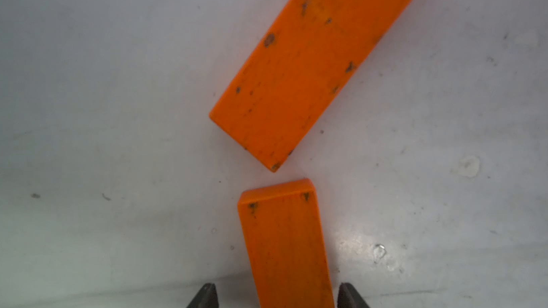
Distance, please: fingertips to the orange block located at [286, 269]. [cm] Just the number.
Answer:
2.0
